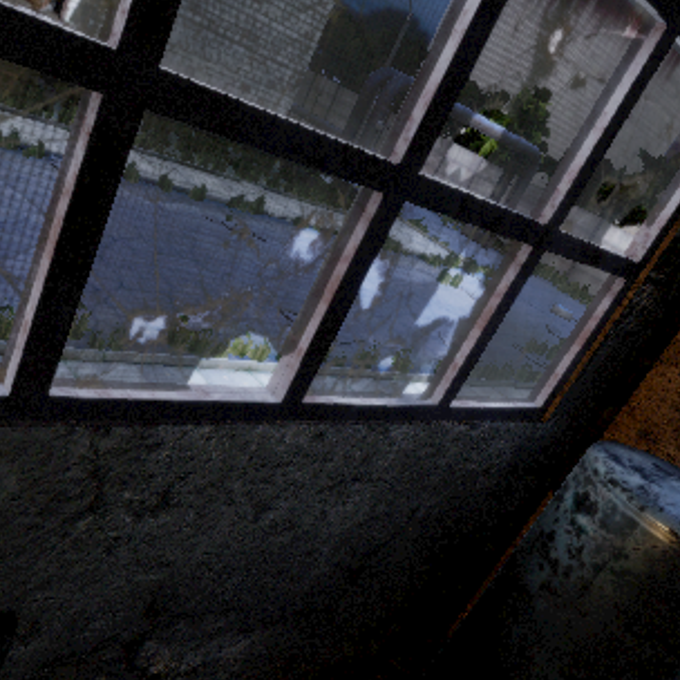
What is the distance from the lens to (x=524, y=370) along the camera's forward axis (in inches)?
686

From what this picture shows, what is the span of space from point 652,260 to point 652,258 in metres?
0.02

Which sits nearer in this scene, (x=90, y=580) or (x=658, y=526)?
(x=90, y=580)

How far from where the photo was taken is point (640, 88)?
12.7 feet

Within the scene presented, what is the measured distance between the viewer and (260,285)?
587 inches

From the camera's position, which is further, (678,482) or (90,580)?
(678,482)

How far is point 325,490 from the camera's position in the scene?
13.2ft

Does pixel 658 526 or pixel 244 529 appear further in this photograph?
pixel 658 526

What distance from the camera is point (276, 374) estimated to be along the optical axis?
3433 mm

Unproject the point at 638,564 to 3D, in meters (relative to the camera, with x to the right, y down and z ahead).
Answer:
(1.85, 1.42, 4.52)

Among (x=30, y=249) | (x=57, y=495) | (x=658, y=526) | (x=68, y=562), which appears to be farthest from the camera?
(x=30, y=249)

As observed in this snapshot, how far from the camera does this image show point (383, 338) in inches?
610

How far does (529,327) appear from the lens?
24285 millimetres

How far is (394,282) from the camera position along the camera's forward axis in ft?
69.0

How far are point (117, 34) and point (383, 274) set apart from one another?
19474 mm

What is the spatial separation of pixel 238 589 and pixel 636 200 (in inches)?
1756

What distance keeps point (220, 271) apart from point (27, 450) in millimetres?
12123

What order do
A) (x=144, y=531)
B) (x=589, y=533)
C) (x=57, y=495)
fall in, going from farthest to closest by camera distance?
1. (x=589, y=533)
2. (x=144, y=531)
3. (x=57, y=495)

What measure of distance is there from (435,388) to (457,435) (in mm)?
467

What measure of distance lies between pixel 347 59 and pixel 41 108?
44.0 meters

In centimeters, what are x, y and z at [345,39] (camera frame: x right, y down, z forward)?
(20, -2390, 6001)

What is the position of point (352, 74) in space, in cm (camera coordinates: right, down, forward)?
(76, -2145, 6098)

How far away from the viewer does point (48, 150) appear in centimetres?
1618
